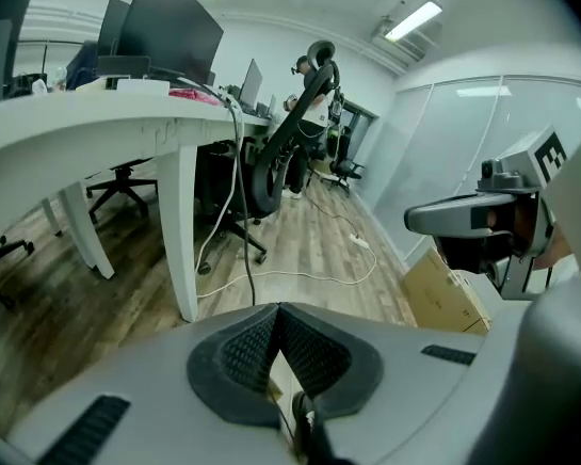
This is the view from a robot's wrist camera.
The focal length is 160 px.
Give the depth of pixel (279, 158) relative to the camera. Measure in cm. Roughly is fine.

69 centimeters

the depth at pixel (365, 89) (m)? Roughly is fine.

2.58 meters

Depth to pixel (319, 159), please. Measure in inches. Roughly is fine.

127 inches

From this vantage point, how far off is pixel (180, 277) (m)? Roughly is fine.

0.38 meters

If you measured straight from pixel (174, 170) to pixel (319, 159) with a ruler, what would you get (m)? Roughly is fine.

3.45 meters

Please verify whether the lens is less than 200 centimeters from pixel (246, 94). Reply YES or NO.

YES

